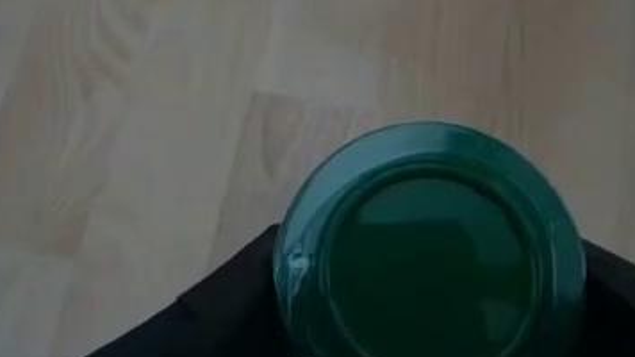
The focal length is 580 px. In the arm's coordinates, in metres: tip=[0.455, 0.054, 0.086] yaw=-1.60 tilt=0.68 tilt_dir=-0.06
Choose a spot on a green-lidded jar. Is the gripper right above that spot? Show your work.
Green-lidded jar: at (432, 254)
Where the gripper would land: (420, 245)
Gap right in the picture ≈ -0.002 m
Gap up in the picture ≈ -0.005 m
Picture right, in the arm's axes = (cos(yaw), sin(yaw)) = (cos(-1.60), sin(-1.60)) = (-0.029, -1.000)
Picture up, in the arm's axes = (-sin(yaw), cos(yaw)) = (1.000, -0.029)
Move = gap right * picture right + gap up * picture up = -0.002 * (-0.029, -1.000) + (-0.005) * (1.000, -0.029) = (-0.005, 0.002) m
Target = tip + move = (0.455, 0.054) + (-0.005, 0.002) = (0.450, 0.056) m
Length of the move = sqrt((-0.005)^2 + 0.002^2) = 0.005 m
Lined up (within 0.02 m)? 0.005 < 0.02, so yes
